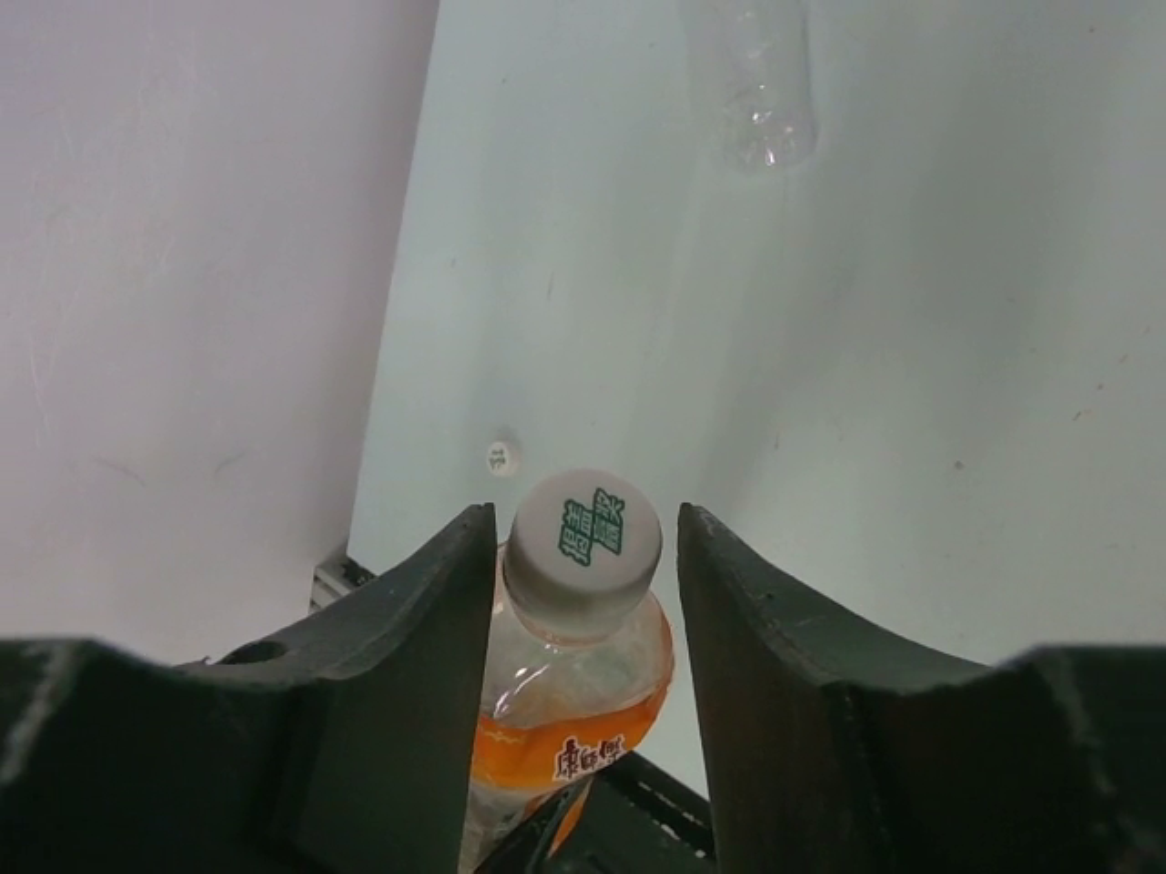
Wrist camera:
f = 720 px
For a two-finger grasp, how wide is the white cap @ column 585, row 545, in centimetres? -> 2.8 cm
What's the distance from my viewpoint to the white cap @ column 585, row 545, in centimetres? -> 13.9 cm
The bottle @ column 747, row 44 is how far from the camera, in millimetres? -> 467 mm
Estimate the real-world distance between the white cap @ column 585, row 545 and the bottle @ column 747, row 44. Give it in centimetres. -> 44.6 cm
